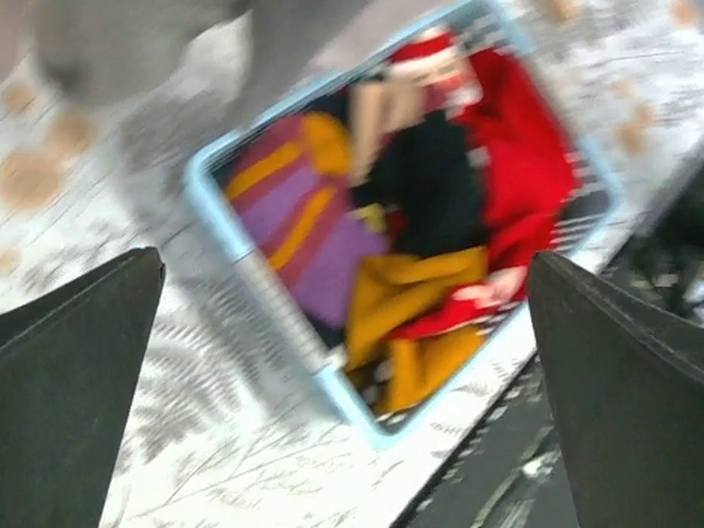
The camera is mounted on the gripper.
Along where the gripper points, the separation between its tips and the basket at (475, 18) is 35.4 cm.
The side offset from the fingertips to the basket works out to 10.0 cm to the right.
